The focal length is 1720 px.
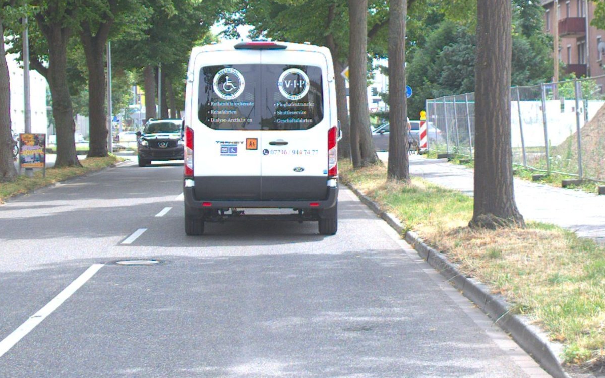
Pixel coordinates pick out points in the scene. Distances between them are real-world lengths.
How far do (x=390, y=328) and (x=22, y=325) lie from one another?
2823 mm

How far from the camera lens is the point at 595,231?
19.9 metres

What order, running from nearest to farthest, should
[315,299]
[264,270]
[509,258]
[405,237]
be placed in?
[315,299] < [509,258] < [264,270] < [405,237]

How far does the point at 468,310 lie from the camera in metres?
13.9

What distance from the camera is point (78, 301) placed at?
14716 millimetres

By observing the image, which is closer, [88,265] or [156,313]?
[156,313]

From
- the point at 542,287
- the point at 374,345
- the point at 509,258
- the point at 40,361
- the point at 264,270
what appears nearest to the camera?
the point at 40,361

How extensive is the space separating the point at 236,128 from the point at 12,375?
1077cm

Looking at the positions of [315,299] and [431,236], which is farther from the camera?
[431,236]

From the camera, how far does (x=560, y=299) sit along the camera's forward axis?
12774 millimetres

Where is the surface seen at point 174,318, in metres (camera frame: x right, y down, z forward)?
(-1.00, 1.00, 13.51)

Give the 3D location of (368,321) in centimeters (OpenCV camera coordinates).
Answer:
(51, 102, 1338)

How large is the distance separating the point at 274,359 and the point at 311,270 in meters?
6.39

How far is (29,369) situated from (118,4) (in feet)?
135

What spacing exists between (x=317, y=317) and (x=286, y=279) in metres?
3.17

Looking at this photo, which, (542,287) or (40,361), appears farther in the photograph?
(542,287)

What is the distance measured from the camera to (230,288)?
15800 millimetres

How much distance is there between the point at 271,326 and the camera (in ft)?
42.4

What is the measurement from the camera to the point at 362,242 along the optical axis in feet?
70.5

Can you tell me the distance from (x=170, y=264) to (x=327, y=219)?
438 centimetres

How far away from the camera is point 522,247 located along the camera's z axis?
17585 millimetres

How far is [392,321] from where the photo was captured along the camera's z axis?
43.9 ft

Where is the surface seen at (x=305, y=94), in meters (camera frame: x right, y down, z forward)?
(0.04, -1.16, 21.17)
